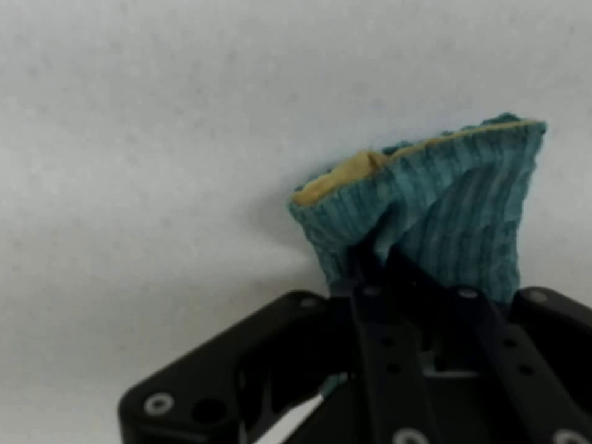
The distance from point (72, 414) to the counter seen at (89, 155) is 12.8 centimeters.
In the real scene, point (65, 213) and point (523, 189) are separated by 15.9 centimeters, point to point.
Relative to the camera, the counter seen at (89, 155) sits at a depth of 15.9 centimeters.
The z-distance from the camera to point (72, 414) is 21.0 centimeters.
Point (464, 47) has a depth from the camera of 14.5 centimeters.
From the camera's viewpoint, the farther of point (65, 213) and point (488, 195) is point (65, 213).
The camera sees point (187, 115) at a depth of 15.3 centimeters.
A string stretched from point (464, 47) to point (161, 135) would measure 10.4 centimeters.
